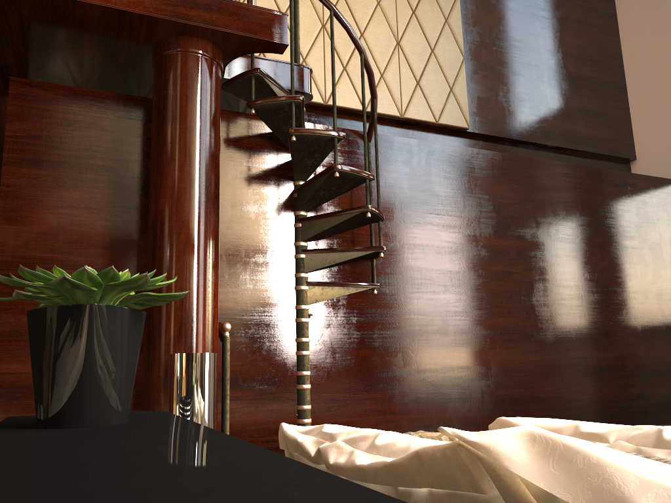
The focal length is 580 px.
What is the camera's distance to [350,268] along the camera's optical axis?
3174 mm

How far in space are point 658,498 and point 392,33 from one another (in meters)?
4.40

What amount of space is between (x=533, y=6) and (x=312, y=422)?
4109 millimetres

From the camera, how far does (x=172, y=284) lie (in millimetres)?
2402

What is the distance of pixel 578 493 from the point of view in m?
0.34

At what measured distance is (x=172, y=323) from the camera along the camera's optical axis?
237cm

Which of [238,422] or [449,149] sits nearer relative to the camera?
[238,422]

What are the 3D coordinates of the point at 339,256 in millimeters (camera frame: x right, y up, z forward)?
(19, -26, 3033)

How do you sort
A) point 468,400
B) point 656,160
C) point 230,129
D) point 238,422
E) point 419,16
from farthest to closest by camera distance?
point 656,160, point 419,16, point 468,400, point 230,129, point 238,422

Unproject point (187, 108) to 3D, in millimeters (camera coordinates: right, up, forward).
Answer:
(-654, 630, 2559)

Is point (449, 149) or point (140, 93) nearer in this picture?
point (140, 93)

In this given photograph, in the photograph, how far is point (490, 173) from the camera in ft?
12.2

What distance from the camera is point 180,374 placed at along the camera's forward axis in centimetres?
114

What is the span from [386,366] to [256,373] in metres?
0.73

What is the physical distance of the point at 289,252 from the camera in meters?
3.05

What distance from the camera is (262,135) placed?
311 cm

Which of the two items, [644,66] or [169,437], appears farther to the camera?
[644,66]

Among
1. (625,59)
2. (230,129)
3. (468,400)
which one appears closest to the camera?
(230,129)

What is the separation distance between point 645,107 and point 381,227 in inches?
138

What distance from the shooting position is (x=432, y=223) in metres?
3.46

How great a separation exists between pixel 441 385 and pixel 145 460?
3.00 meters

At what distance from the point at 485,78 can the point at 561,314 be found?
203 cm

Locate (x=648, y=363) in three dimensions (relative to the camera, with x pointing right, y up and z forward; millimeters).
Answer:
(2141, -769, 3977)
